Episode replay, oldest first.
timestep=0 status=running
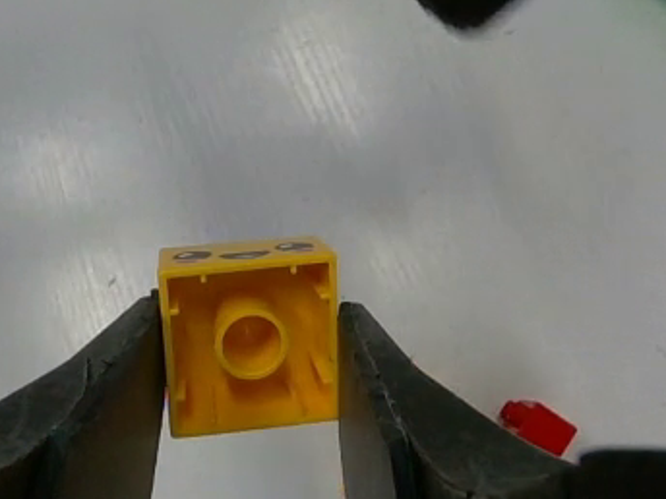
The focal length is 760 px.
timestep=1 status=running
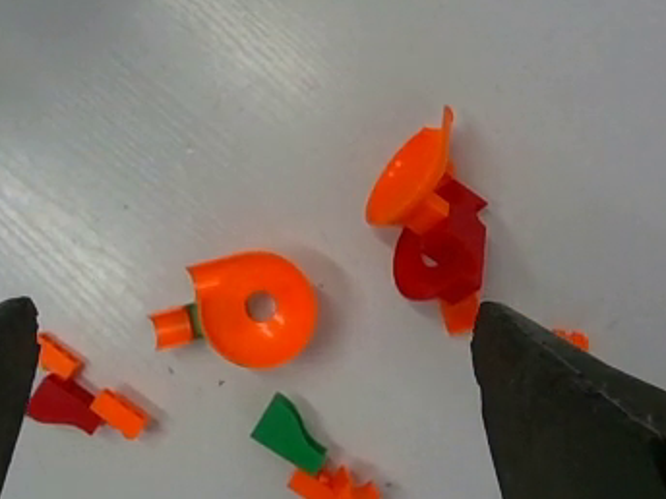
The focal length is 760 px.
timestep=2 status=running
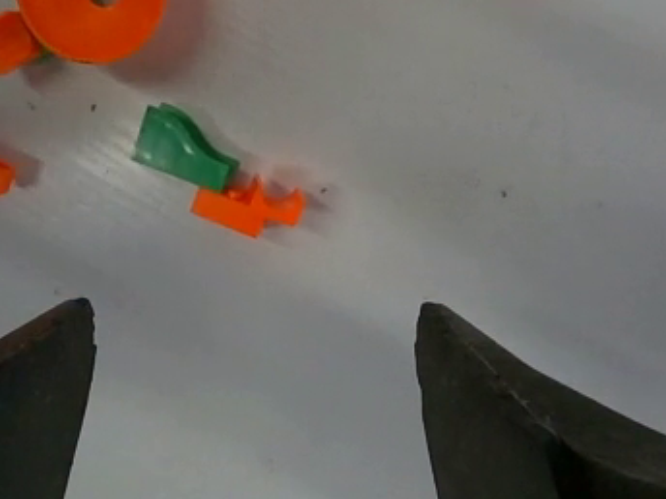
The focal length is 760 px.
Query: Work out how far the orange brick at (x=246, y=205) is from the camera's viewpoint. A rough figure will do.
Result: 241 mm.
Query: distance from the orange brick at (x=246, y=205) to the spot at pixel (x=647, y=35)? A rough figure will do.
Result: 133 mm.
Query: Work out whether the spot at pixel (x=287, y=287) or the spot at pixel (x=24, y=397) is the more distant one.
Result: The spot at pixel (x=287, y=287).
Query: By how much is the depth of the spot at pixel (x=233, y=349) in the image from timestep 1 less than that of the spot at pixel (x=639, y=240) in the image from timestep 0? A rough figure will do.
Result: 48 mm.
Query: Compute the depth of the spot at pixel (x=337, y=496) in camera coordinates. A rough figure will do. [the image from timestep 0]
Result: 338 mm.
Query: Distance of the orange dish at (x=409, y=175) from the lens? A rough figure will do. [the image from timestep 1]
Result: 315 mm.
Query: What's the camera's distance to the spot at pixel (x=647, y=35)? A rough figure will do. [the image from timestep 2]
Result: 233 mm.
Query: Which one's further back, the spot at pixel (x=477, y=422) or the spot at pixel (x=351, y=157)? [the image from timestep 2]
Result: The spot at pixel (x=351, y=157).
